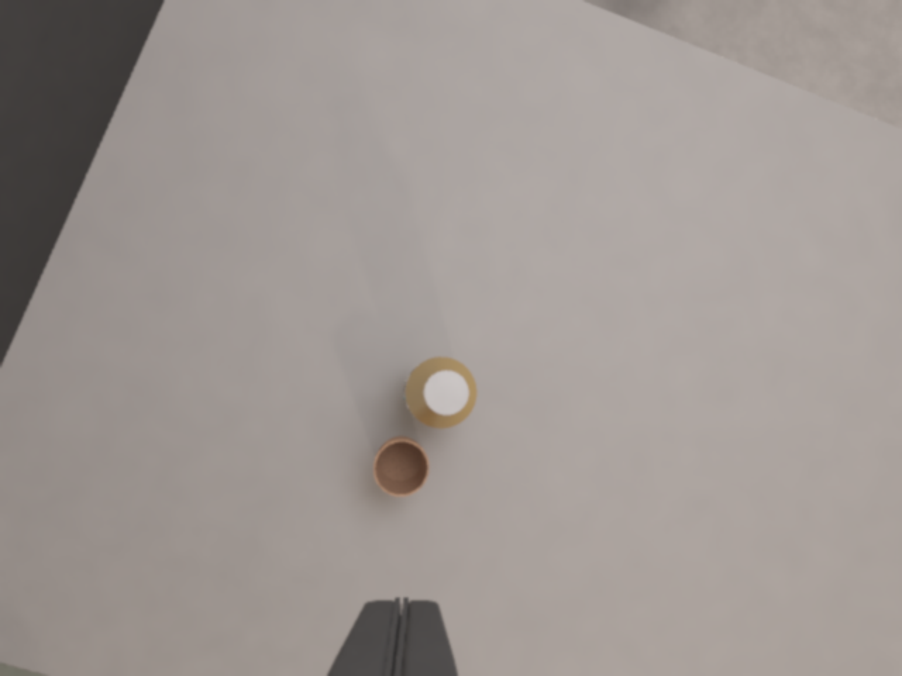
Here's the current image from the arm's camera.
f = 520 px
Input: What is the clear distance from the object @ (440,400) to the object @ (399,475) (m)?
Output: approximately 0.017 metres
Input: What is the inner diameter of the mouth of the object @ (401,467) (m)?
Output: approximately 0.041 metres
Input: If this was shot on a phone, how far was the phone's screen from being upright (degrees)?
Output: approximately 81°
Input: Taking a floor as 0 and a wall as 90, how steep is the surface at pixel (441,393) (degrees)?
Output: approximately 0°
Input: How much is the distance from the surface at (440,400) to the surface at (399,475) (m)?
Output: approximately 0.140 metres
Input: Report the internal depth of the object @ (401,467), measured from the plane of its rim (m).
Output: approximately 0.052 metres
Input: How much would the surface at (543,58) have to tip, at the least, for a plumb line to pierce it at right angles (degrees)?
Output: approximately 0°
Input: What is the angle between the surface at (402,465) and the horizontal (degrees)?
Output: approximately 0°
